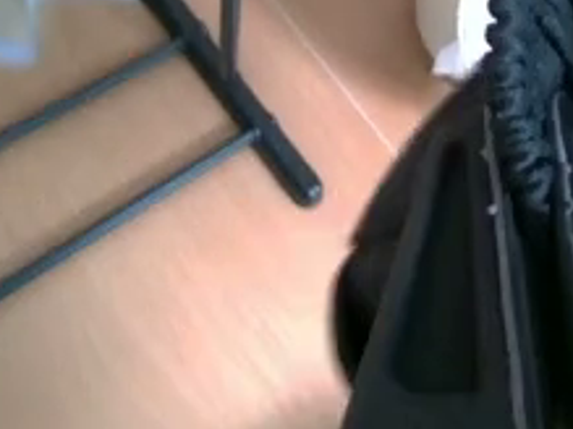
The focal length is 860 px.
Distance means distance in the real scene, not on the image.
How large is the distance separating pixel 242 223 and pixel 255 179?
64 millimetres

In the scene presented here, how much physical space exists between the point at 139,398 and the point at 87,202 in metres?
0.257

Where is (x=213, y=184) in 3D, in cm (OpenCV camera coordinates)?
(-9.1, -4.0, 116.0)

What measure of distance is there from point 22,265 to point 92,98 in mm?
237

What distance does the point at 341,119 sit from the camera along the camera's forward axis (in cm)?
120.1

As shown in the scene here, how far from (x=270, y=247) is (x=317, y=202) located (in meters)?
0.087

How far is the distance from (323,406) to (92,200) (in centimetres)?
39.0

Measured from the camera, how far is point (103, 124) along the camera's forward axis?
1.184 m

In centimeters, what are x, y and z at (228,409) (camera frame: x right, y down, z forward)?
(-6.4, 23.3, 106.8)

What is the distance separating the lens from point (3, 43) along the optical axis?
3.930 ft

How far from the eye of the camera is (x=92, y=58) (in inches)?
48.01

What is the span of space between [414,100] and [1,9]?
542 mm

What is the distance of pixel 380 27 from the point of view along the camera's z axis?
1256 millimetres

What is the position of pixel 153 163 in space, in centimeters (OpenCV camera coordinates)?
(-16.8, -6.8, 116.9)

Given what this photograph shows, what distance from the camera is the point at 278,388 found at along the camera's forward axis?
1.079 metres

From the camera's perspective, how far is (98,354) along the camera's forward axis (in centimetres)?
108.3

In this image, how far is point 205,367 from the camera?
1083 mm

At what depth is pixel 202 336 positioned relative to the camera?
1.094m
